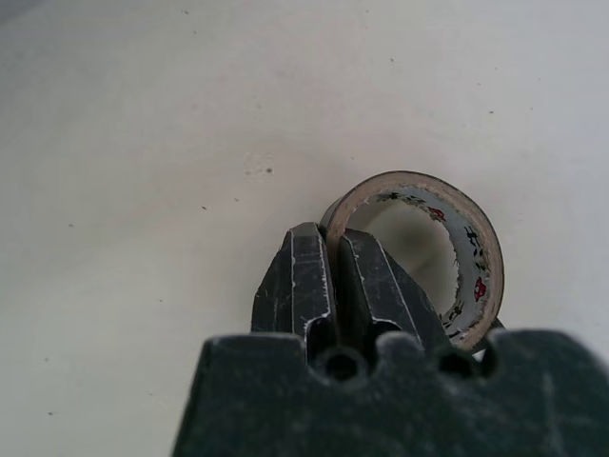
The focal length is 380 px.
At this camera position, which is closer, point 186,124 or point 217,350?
point 217,350

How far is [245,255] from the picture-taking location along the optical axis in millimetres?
110

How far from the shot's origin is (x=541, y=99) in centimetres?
12.5

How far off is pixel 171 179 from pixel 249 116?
30 millimetres

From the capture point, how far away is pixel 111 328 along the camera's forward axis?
0.351ft

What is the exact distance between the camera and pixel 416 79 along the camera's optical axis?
0.12 metres

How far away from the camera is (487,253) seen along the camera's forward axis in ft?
0.35

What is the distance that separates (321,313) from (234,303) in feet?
0.17

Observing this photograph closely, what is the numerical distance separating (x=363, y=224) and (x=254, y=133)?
0.141ft

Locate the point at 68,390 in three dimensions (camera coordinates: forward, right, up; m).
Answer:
(0.104, -0.066, -0.047)

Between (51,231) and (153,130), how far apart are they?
4.1cm

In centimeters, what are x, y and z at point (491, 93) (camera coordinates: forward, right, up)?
(12.3, 6.3, 4.3)

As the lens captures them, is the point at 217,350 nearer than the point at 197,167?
Yes

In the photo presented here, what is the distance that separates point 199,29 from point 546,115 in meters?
0.12

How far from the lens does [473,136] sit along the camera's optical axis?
0.12 meters

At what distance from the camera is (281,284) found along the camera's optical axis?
0.08m

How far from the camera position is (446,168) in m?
0.12

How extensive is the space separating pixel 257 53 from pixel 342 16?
3.0 centimetres

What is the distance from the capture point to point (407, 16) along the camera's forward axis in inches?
4.84

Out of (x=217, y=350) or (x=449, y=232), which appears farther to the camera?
(x=449, y=232)

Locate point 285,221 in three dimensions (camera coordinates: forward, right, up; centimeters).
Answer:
(11.1, -0.5, 0.1)
